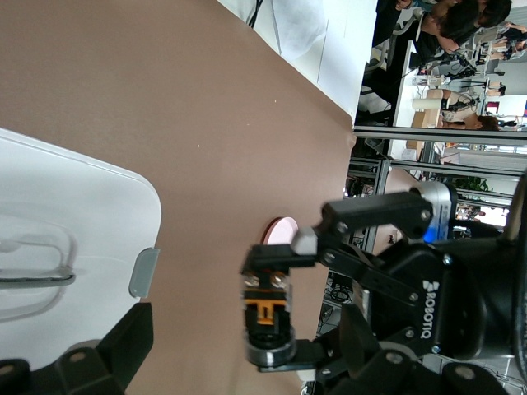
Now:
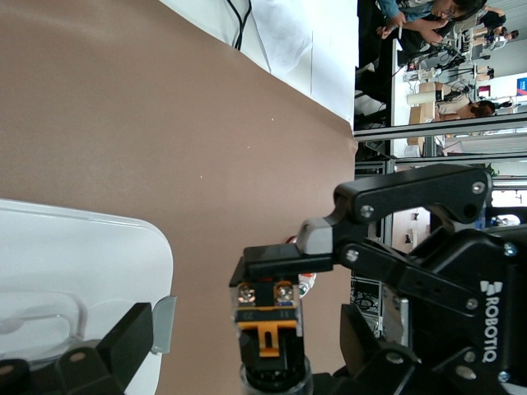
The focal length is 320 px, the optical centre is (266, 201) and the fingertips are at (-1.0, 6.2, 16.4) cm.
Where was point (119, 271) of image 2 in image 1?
[111, 216]
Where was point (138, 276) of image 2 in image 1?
[127, 224]
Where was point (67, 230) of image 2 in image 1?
[67, 170]
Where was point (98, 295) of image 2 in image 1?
[89, 233]
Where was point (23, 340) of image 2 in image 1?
[18, 261]
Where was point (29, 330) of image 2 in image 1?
[24, 253]
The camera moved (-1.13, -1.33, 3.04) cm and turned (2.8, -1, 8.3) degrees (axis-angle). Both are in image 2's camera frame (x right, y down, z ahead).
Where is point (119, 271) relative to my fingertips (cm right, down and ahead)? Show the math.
Match in image 1: (111, 216)
Lens distortion: small
Corrected for the turn = (111, 216) rotated by (-2.8, 1, -8.3) degrees = (122, 253)
Parallax in y = 253 - 271 = -18 px
Pixels from centre = 253 - 201 = 52 px
Depth = (focal length * move down - pixels from centre * move ahead) / parallax = (320 * (-1.33) - 52 * 3.04) / (-18) = (-425.6 - 158.08) / (-18) = -583.68 / (-18) = 32.4 cm
Right of the camera = (x - centre x) * depth / focal length = (119 - 266) * 32.4 / 320 = -14.9 cm
Down from the camera = (y - centre y) * depth / focal length = (271 - 201) * 32.4 / 320 = 7.1 cm
Offset = (right, down, depth) - fingertips = (-14.9, 7.1, 32.4) - (-1.0, 6.2, 16.4) = (-13.9, 0.9, 16.0) cm
Between the fingers? no
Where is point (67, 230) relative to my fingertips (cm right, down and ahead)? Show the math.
Match in image 1: (67, 170)
Lens distortion: small
Corrected for the turn = (67, 170) rotated by (-2.8, 1, -8.3) degrees = (74, 214)
Parallax in y = 214 - 230 = -16 px
Pixels from centre = 214 - 201 = 13 px
Depth = (focal length * move down - pixels from centre * move ahead) / parallax = (320 * (-1.33) - 13 * 3.04) / (-16) = (-425.6 - 39.52) / (-16) = -465.12 / (-16) = 29.1 cm
Right of the camera: about -18.3 cm
Down from the camera: about 2.7 cm
Offset = (right, down, depth) - fingertips = (-18.3, 2.7, 29.1) - (-1.0, 6.2, 16.4) = (-17.3, -3.5, 12.7) cm
Between the fingers? no
